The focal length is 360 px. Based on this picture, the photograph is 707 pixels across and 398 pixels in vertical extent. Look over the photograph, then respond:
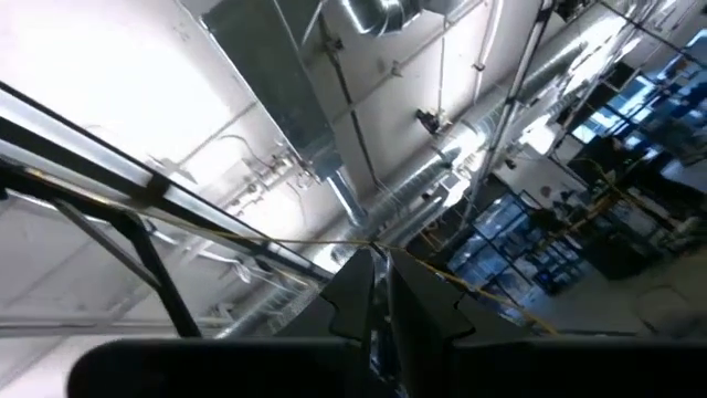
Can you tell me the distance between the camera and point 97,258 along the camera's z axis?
9.221 feet

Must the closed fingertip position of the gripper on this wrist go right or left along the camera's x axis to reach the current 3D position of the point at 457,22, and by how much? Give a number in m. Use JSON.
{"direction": "right", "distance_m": 0.995}

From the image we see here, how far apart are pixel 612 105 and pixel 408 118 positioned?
9.669 feet

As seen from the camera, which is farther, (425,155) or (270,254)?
(425,155)

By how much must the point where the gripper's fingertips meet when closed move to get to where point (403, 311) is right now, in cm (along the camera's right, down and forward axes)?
(0.3, 0.9, -1.9)

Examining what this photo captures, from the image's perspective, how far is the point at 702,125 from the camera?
4.11 m

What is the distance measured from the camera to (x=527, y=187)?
212.23 inches

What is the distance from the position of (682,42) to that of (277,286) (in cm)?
592.8

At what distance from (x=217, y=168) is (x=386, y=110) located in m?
1.80

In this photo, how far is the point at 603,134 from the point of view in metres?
4.80

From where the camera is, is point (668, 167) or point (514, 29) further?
point (668, 167)

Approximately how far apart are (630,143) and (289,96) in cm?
449.7

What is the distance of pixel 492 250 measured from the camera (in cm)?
554.2

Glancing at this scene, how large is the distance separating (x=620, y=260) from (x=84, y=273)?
5817 mm

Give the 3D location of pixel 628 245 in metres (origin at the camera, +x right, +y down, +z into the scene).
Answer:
(3.497, 0.557, 4.466)

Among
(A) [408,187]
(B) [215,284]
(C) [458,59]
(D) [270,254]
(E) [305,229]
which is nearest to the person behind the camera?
(D) [270,254]

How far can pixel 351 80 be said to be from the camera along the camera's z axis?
3.11 metres

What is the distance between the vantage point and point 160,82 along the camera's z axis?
6.968ft

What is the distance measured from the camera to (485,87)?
451.4 cm

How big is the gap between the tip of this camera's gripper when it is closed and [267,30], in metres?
2.13

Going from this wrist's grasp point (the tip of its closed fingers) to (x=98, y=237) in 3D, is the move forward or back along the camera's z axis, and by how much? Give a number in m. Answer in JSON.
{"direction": "forward", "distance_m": 0.704}

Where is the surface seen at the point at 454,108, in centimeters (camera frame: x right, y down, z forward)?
(131.4, -117.2, 451.6)

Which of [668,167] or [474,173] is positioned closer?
[668,167]

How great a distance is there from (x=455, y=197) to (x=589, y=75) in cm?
245.6

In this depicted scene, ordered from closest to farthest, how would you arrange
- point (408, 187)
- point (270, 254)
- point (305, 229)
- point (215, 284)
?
point (270, 254) → point (215, 284) → point (305, 229) → point (408, 187)

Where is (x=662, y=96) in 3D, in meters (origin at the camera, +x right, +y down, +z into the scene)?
(3.865, -1.301, 4.395)

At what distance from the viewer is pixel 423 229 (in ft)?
19.71
